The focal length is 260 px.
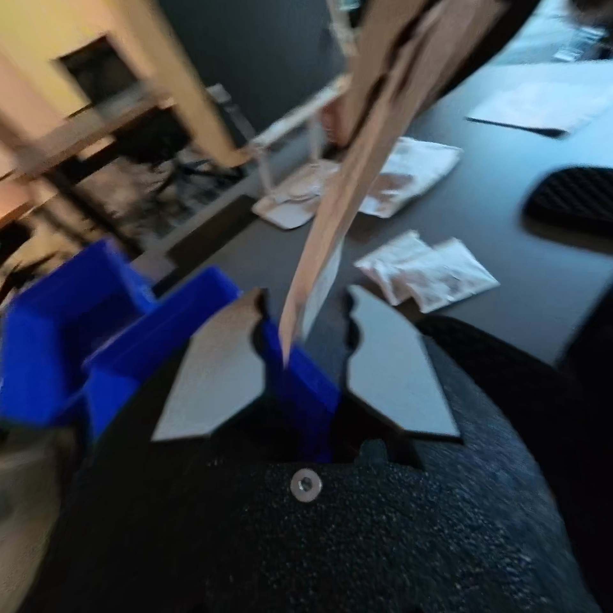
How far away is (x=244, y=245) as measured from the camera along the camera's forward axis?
1.804ft

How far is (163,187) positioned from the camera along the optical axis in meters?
2.204

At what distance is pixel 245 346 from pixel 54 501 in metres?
0.411

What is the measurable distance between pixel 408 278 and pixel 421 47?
0.837ft

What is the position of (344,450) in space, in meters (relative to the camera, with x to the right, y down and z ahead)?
(0.039, 0.151, 0.270)

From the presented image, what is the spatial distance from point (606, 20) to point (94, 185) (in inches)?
168.14

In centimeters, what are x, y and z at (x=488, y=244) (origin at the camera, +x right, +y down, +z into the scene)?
(27.0, -9.1, 38.1)

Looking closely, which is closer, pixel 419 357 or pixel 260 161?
pixel 419 357

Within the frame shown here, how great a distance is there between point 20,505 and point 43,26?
19.478 feet

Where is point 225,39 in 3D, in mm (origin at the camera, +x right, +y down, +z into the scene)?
(-114, -375, 362)

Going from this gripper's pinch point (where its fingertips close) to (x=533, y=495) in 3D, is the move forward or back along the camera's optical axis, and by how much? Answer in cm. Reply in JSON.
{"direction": "back", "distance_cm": 9.3}

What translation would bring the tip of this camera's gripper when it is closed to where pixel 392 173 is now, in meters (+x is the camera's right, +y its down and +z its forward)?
(0.160, -0.238, 0.332)

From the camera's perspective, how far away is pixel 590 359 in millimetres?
269

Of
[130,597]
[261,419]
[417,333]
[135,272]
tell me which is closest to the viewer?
[130,597]

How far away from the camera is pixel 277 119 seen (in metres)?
0.434

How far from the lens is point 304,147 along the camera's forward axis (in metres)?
0.723

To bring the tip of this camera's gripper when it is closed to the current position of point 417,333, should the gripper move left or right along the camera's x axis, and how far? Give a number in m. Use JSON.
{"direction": "right", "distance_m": 0.040}

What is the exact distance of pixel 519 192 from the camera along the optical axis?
41.8 cm

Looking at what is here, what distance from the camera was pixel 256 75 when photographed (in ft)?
1.302

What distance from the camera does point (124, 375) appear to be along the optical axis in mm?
368

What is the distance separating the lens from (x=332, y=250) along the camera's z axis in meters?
0.125

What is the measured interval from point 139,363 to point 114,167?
414.7cm

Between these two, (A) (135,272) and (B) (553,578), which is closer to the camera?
(B) (553,578)

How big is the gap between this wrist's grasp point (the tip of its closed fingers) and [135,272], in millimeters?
526

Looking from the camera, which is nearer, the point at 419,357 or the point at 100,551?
the point at 100,551

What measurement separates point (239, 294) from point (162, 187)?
240.8cm

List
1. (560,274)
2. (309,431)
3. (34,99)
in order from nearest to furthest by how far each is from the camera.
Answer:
(309,431)
(560,274)
(34,99)
